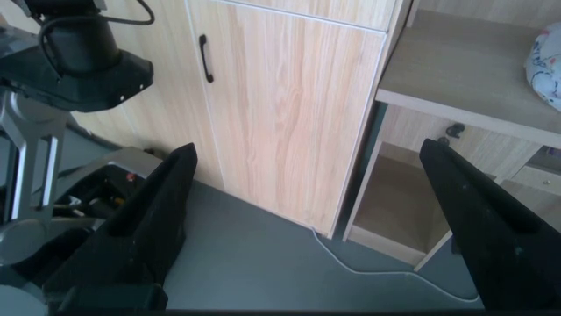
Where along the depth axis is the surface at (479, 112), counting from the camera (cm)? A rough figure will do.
54 cm
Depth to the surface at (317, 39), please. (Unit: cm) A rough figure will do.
57 cm
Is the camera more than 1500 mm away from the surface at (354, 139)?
no
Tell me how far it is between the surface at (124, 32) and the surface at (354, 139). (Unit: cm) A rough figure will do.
68 cm
